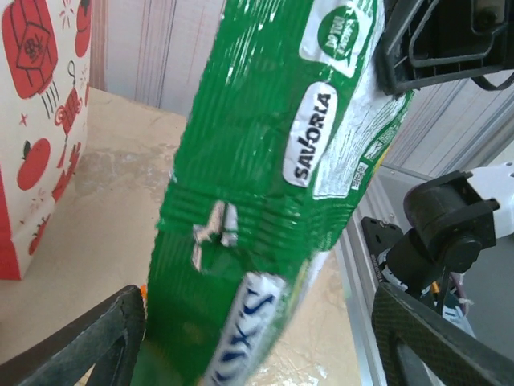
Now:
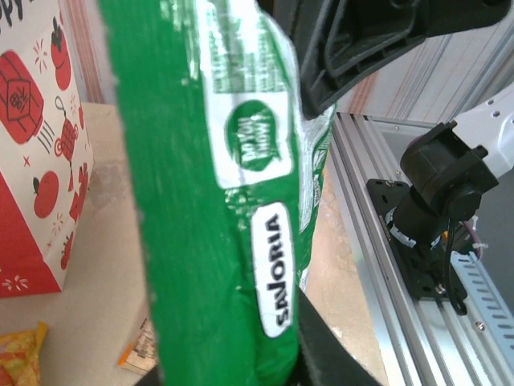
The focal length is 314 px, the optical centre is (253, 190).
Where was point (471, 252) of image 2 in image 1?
[456, 307]
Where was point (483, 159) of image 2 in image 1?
[493, 212]
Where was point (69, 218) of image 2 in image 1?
[50, 197]
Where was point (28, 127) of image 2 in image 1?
[35, 82]
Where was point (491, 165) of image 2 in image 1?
[497, 222]
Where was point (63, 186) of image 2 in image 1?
[54, 160]
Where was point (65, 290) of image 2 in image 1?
[26, 279]
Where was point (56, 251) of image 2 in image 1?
[28, 231]
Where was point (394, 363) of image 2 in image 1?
out of view
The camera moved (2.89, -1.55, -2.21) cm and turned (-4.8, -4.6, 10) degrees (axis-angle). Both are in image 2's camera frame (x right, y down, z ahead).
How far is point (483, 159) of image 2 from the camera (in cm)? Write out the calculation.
Match in image 1: (493, 212)
Lens distortion: small
Corrected for the turn = (493, 212) rotated by (4.8, 4.6, -10) degrees = (534, 139)
Parallax in x = 534 − 483 = 51 px
Pixels from centre = 534 − 253 = 281 px
Depth = (focal length × move right − pixels from centre × move ahead) ÷ parallax = (314 × 2.89 − 281 × (-2.21)) ÷ 51 = (907.46 − (-621.01)) ÷ 51 = 1528.47 ÷ 51 = 30.0 cm
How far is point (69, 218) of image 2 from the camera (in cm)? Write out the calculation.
Match in image 1: (50, 197)
Lens distortion: small
Corrected for the turn = (50, 197) rotated by (4.8, 4.6, -10) degrees = (86, 202)
Parallax in x = 86 − 69 = 17 px
Pixels from centre = 86 − 253 = -167 px
Depth = (focal length × move right − pixels from centre × move ahead) ÷ parallax = (314 × 2.89 − (-167) × (-2.21)) ÷ 17 = (907.46 − 369.07) ÷ 17 = 538.39 ÷ 17 = 31.7 cm
